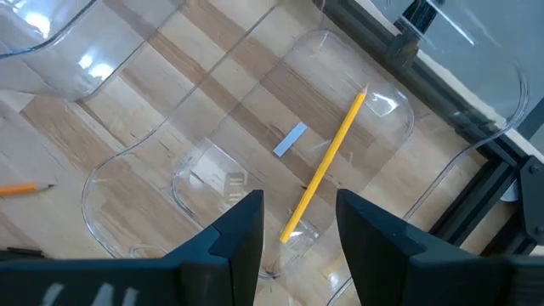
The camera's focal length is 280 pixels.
camera-to-surface at 401,195 distance: 27.9 cm
the surface at 401,195 ↔ the surface at 335,229 distance: 7.6 cm
range to the surface at 83,108: 26.9 cm
the surface at 456,189 depth value: 28.2 cm
depth at the surface at 132,205: 26.8 cm
the surface at 335,229 z-depth: 27.6 cm
the surface at 493,87 depth estimate: 28.0 cm
